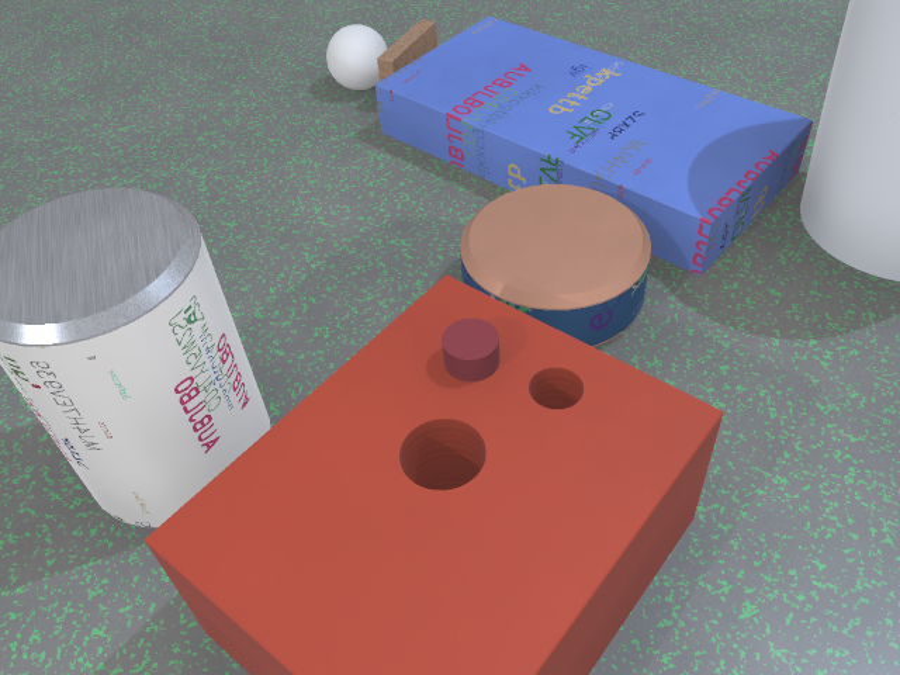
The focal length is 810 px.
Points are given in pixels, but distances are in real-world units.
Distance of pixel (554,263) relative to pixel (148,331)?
roughly 17 centimetres
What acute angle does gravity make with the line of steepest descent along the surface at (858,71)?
roughly 2 degrees
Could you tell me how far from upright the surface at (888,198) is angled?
roughly 3 degrees
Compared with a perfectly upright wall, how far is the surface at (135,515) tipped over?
roughly 0 degrees
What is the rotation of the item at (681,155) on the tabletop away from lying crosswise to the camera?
roughly 41 degrees
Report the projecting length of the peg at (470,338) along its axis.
roughly 1 centimetre
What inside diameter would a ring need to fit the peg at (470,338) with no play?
roughly 2 centimetres
